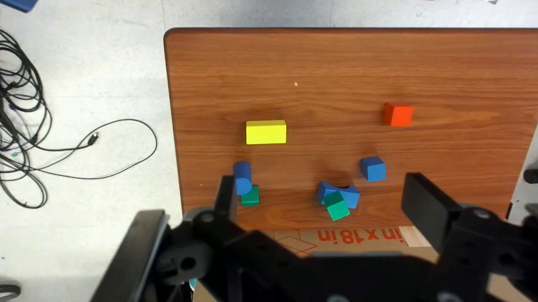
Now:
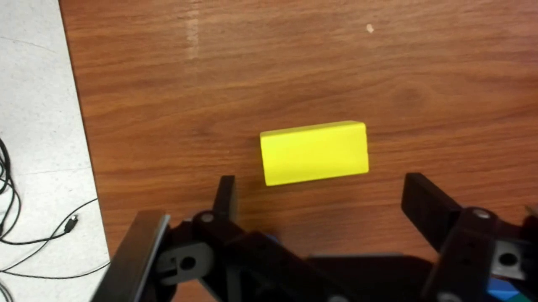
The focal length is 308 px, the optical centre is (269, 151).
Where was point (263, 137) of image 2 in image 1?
[247, 126]
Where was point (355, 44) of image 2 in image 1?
[288, 90]
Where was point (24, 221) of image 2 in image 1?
[54, 133]
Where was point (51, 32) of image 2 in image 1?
out of view
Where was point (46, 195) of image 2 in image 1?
[73, 115]
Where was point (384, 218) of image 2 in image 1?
[294, 159]
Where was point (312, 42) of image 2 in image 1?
[271, 87]
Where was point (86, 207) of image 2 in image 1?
[105, 128]
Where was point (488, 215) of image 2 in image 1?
on the gripper
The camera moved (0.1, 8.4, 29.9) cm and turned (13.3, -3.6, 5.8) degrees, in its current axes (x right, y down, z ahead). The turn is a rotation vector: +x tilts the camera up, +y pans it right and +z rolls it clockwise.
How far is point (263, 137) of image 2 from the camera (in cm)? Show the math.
In image 1: (247, 126)
Lens distortion: small
Corrected for the turn = (247, 126) rotated by (-13.3, 3.6, -5.8) degrees = (268, 199)
Parallax in y = 199 − 137 = 62 px
Pixels from centre = 199 − 151 = 48 px
Depth = (focal length × move down − pixels from centre × move ahead) ÷ parallax = (308 × 8.4 − 48 × 29.9) ÷ 62 = (2587.2 − 1435.2) ÷ 62 = 1152 ÷ 62 = 18.6 cm
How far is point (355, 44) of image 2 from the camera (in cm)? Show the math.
In image 1: (288, 90)
Lens distortion: small
Corrected for the turn = (288, 90) rotated by (-13.3, 3.6, -5.8) degrees = (304, 159)
Parallax in y = 159 − 44 = 115 px
Pixels from centre = 159 − 151 = 8 px
Depth = (focal length × move down − pixels from centre × move ahead) ÷ parallax = (308 × 8.4 − 8 × 29.9) ÷ 115 = (2587.2 − 239.2) ÷ 115 = 2348 ÷ 115 = 20.4 cm
